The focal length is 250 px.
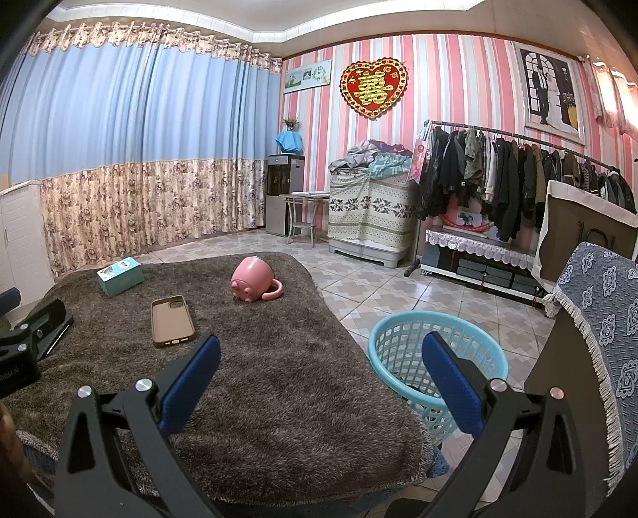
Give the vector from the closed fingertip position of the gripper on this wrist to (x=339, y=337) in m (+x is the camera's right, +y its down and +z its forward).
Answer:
(0.030, 0.083, 0.247)

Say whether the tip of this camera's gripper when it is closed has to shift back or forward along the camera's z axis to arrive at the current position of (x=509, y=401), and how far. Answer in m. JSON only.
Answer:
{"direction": "back", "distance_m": 0.078}

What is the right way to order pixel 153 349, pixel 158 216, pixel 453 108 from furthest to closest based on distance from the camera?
1. pixel 158 216
2. pixel 453 108
3. pixel 153 349

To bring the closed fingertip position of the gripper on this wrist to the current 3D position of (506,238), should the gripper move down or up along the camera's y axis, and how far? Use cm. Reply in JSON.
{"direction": "up", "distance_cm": 21.5}

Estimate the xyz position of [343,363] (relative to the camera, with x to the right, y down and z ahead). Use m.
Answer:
(0.032, 0.138, 0.312)

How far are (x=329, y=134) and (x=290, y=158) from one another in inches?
22.09

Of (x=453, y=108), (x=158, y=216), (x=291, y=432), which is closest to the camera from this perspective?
(x=291, y=432)

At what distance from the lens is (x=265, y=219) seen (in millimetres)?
3174

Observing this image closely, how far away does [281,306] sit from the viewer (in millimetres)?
443

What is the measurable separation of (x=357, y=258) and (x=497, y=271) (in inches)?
51.47

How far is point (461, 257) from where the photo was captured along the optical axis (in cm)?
181.3

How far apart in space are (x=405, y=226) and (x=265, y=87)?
2583 mm

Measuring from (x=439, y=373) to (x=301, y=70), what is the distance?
3.62 metres

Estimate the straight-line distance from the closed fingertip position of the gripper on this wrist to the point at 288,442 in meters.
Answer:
0.16

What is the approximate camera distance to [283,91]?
281.1cm

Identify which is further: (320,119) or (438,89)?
(320,119)

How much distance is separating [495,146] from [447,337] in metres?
1.78

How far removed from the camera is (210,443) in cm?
17.6

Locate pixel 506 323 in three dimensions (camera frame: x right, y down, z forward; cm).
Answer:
(124.1, 41.1, 125.3)

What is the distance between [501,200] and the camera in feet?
4.53

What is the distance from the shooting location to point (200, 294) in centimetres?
46.8

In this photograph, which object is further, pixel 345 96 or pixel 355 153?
pixel 345 96

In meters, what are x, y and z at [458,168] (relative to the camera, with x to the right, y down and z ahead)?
(1.069, -0.724, 1.581)

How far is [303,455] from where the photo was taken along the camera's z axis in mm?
183

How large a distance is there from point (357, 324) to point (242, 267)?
3.145 feet

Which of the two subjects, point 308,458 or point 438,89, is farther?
point 438,89

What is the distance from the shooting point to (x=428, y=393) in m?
0.47
